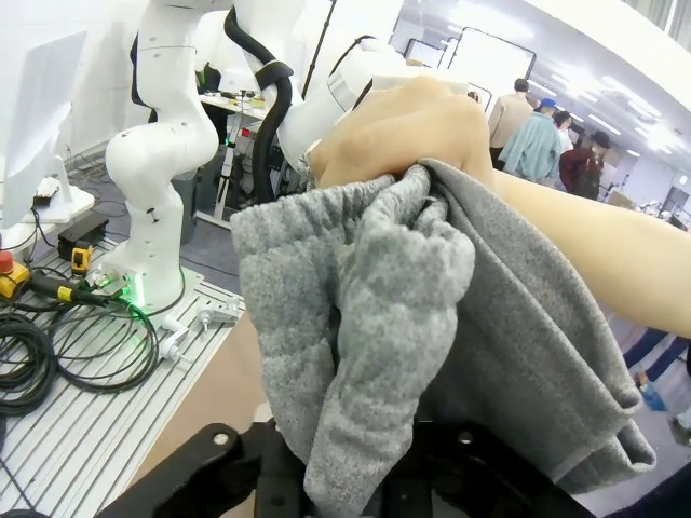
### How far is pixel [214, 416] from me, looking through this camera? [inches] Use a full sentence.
Looking through the camera, pixel [214, 416] is about 18.7 in away.

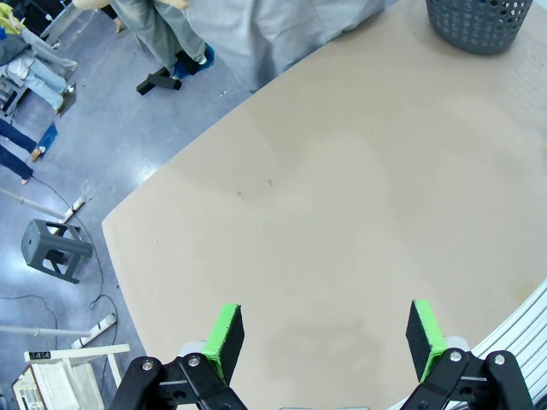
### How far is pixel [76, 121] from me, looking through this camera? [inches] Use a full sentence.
Looking through the camera, pixel [76, 121] is about 93.7 in away.

